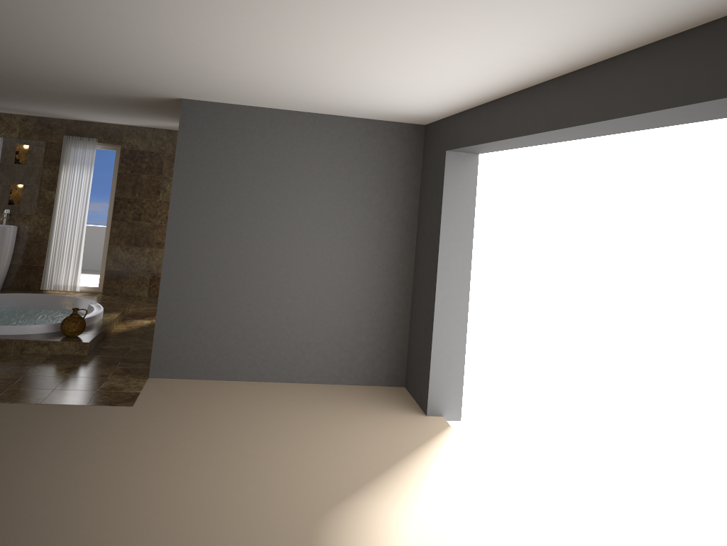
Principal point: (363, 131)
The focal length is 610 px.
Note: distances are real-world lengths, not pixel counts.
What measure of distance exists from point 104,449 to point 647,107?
3.81 metres

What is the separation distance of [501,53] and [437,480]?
2758 mm

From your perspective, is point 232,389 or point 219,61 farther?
point 232,389

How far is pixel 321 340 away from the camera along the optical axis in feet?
18.7

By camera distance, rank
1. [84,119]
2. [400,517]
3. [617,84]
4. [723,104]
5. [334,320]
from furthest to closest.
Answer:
[84,119]
[334,320]
[400,517]
[617,84]
[723,104]

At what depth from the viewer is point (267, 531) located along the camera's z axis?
3.16 metres

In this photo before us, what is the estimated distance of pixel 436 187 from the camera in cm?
545

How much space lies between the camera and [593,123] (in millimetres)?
3013

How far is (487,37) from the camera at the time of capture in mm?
2747

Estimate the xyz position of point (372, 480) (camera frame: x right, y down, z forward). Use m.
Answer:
(0.06, 2.17, 3.82)

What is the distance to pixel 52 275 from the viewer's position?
880 cm

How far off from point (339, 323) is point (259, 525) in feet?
8.42

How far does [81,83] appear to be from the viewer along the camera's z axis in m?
5.29

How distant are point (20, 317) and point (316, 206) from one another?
12.4 feet

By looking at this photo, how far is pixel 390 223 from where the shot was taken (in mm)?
5909

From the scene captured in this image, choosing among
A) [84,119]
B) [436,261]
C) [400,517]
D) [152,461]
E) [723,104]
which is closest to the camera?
[723,104]

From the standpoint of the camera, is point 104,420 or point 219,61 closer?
point 219,61

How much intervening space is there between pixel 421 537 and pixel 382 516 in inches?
10.7

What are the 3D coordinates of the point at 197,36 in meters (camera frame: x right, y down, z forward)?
(-0.87, -0.50, 3.22)

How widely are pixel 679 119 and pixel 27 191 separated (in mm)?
8858

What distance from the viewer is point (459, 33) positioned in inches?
107

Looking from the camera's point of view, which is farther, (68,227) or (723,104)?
(68,227)

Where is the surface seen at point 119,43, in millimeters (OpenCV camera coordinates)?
(-1413, -509, 3555)
